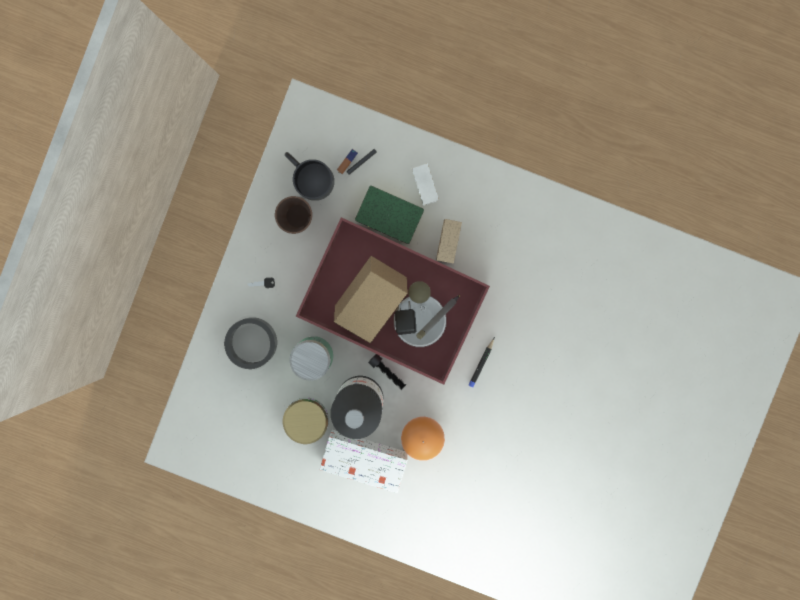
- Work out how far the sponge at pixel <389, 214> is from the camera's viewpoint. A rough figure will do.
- That's 252 cm.
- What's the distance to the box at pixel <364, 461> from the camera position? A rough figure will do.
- The camera is 246 cm from the box at pixel <364, 461>.
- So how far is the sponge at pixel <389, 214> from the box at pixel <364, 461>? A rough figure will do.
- It's about 46 cm.
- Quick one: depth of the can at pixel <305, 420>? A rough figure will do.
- Estimated at 252 cm.
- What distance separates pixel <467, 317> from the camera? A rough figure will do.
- Estimated at 255 cm.
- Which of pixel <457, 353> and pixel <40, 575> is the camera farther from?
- That would be pixel <40, 575>.
